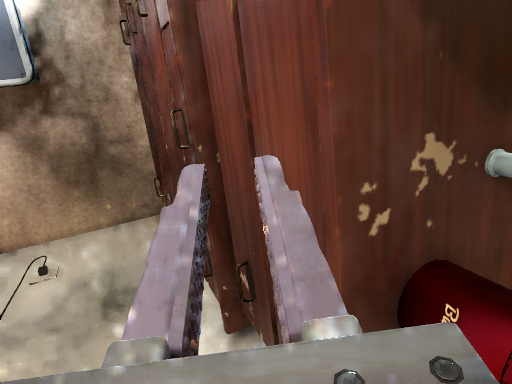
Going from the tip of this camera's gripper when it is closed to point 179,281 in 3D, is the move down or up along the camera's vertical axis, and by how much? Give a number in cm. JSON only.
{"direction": "down", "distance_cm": 3.1}

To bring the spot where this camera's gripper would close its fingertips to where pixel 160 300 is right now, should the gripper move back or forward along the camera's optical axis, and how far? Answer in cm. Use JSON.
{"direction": "back", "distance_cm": 8.1}

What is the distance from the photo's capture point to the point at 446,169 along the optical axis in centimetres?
37.3

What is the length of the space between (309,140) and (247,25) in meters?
0.177

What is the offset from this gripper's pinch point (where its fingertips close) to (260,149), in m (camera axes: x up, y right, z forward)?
(0.050, 0.018, 0.307)

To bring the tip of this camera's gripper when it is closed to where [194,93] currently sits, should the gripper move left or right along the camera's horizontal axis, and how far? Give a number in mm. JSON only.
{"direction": "left", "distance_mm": 101}

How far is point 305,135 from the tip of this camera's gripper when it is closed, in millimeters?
206

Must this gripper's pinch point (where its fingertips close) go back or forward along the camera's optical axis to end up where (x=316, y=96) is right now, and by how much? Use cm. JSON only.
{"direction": "forward", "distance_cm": 15.6}

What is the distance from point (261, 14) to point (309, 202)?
8.36 inches

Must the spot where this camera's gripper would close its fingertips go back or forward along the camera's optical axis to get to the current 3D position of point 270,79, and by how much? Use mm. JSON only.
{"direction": "forward", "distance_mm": 233}

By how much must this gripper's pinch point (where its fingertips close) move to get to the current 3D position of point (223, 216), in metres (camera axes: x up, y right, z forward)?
(-0.058, -0.055, 0.555)

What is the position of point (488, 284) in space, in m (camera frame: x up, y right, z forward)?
(-0.091, 0.230, 0.347)

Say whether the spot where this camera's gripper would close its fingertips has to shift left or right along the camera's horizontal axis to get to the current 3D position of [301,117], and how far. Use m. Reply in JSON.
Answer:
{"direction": "right", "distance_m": 0.058}

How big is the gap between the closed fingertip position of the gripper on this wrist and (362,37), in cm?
20.3

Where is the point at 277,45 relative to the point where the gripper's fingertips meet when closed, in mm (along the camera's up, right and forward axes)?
(146, 34, 200)

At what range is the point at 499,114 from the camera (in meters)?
0.385

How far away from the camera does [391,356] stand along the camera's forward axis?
0.187 ft

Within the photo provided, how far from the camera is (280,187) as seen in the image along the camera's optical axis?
0.134 metres

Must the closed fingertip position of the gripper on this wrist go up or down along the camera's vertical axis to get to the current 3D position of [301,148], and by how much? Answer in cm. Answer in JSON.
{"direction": "up", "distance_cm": 3.8}

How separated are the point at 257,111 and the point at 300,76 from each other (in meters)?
0.122
